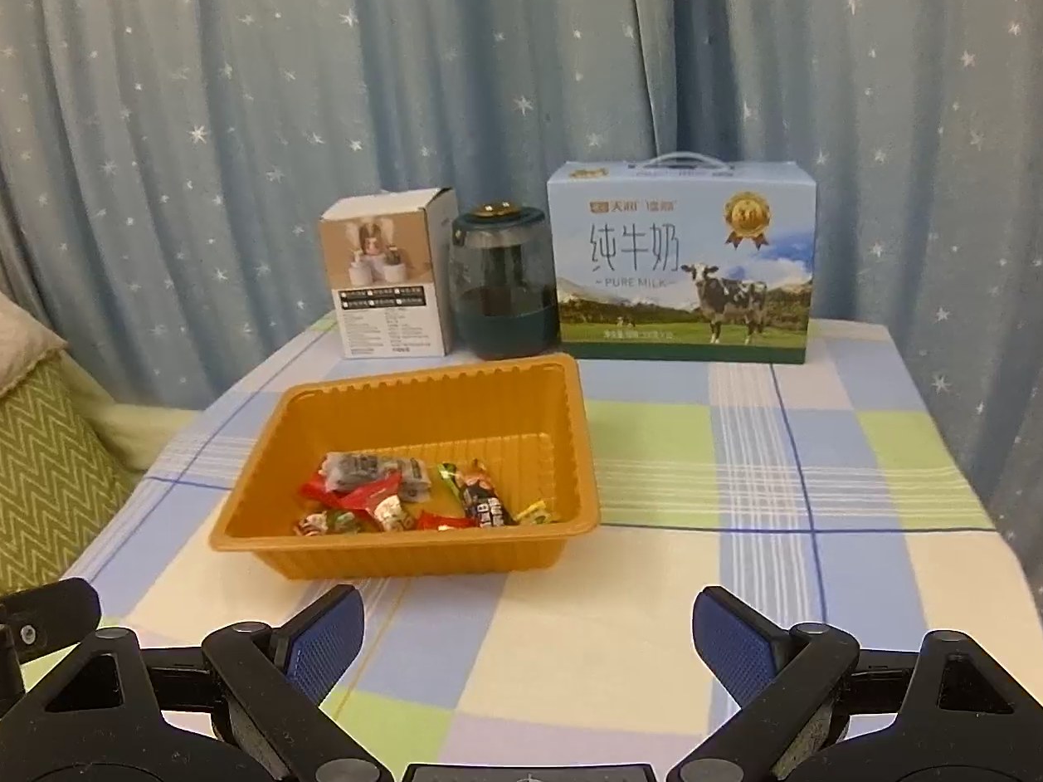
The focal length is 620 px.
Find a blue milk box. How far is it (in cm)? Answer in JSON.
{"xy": [679, 256], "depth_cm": 60.7}
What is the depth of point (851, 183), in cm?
68.0
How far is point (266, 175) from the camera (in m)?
0.883
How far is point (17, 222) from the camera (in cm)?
100.1
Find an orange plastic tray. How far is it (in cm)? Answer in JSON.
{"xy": [514, 413], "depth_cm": 55.6}
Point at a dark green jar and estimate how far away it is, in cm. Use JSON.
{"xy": [499, 260], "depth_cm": 65.3}
